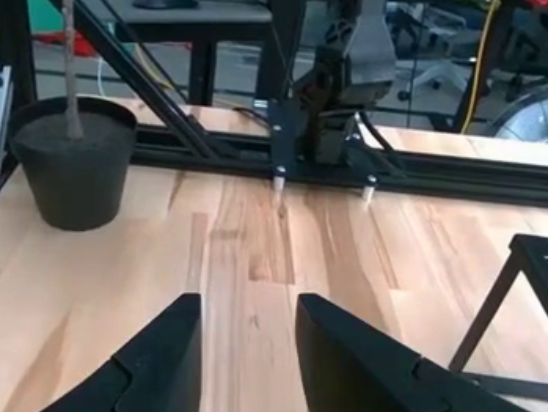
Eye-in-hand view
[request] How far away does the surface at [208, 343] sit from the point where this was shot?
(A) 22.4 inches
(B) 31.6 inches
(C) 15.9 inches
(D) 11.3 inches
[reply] (C) 15.9 inches
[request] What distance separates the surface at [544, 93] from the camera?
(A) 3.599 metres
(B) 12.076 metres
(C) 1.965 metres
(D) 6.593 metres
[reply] (C) 1.965 metres
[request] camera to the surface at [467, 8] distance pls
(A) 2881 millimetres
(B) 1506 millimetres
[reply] (A) 2881 millimetres
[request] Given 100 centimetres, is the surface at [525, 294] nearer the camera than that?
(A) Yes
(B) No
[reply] (A) Yes
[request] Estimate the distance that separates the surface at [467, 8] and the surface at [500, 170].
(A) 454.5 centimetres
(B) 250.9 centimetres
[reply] (B) 250.9 centimetres
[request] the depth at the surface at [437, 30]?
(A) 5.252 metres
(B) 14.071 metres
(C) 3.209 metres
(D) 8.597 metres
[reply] (C) 3.209 metres
